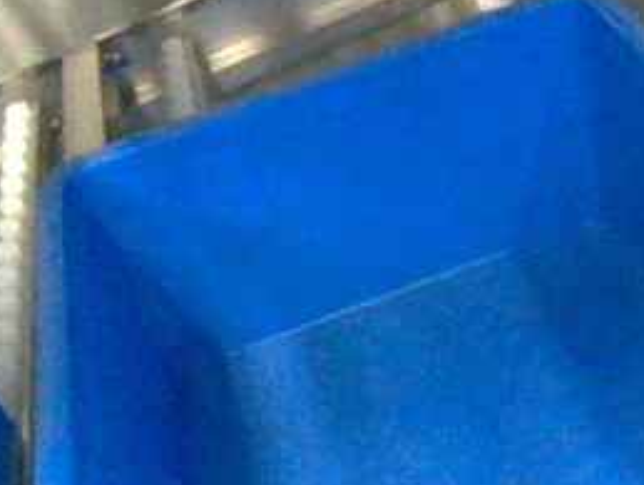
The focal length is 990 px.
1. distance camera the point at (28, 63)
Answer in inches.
48.5 inches.
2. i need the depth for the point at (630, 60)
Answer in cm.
54.1 centimetres.
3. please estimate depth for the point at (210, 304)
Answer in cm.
66.4 centimetres.
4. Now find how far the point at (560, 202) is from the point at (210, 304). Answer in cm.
24.4 centimetres.
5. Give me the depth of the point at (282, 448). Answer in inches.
23.9 inches.
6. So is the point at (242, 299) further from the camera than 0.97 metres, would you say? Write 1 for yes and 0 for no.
0
